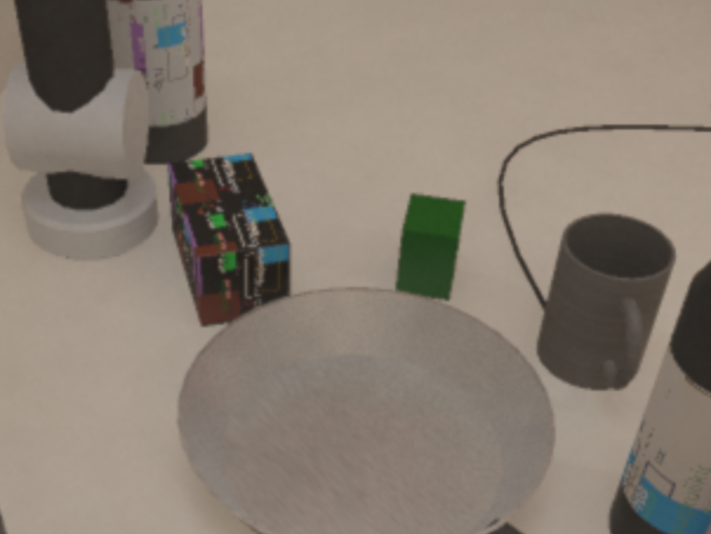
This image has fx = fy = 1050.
The depth of point <1, 528> is 51.1cm.
The depth of the mug at <601, 302> is 70.5cm.
The depth of the box at <227, 236> is 76.0cm.
The depth of the pan at <403, 455> is 68.7cm.
The depth of point <495, 448> is 69.6cm.
The depth of point <116, 245> is 83.4cm.
